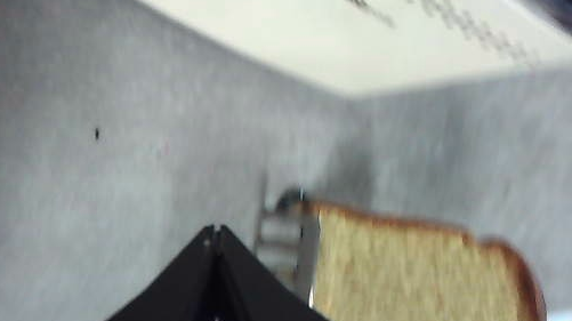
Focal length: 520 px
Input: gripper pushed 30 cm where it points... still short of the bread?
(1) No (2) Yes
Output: (1)
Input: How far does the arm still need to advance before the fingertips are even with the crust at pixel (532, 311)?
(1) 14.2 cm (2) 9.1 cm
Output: (2)
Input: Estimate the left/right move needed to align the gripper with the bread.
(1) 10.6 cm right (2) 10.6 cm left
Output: (1)
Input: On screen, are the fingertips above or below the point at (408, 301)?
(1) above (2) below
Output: (1)
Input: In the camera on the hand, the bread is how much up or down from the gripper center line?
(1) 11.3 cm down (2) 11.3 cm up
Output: (1)
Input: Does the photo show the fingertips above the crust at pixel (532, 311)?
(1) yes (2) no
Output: (1)
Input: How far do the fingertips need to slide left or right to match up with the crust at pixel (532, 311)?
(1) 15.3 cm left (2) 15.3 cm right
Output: (2)
